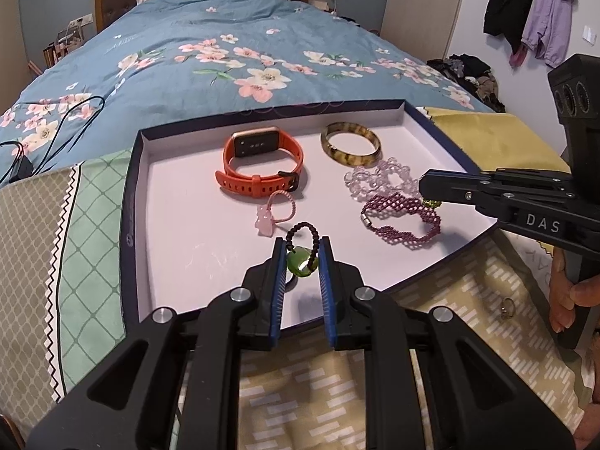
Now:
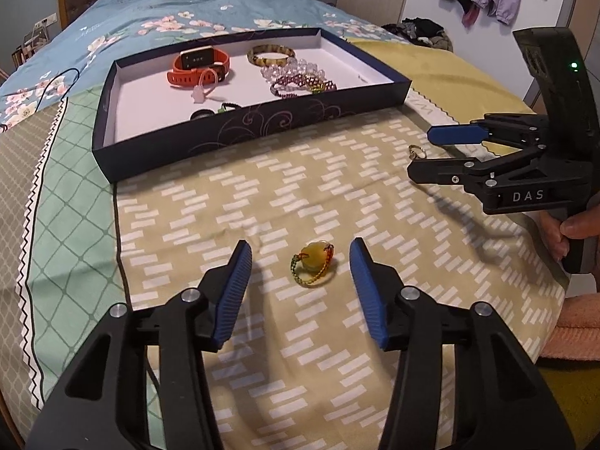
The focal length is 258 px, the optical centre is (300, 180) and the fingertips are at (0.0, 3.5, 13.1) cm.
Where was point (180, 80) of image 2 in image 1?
[235, 187]
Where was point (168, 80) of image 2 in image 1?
[217, 182]
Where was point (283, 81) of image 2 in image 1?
[378, 205]
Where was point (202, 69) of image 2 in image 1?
[267, 175]
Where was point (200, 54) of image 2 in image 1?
[260, 138]
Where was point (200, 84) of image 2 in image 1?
[268, 205]
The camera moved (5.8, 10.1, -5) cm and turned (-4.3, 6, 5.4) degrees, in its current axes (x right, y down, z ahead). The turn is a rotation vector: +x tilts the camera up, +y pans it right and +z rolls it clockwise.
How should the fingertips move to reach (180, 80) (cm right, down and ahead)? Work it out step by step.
In image 1: (235, 187)
Lens distortion: too large to triangulate
Estimated depth ≈ 23.1 cm
Right of the camera ≈ -12.5 cm
Down from the camera ≈ -10.3 cm
Offset = (right, down, depth) - fingertips = (-12.5, -10.3, 23.1) - (0.0, 3.5, 13.1) = (-12.5, -13.8, 10.0) cm
Between the fingers? no
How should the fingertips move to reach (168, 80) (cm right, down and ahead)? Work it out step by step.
In image 1: (217, 182)
Lens distortion: too large to triangulate
Estimated depth ≈ 23.4 cm
Right of the camera ≈ -14.1 cm
Down from the camera ≈ -10.6 cm
Offset = (right, down, depth) - fingertips = (-14.1, -10.6, 23.4) - (0.0, 3.5, 13.1) = (-14.1, -14.1, 10.3) cm
Between the fingers? no
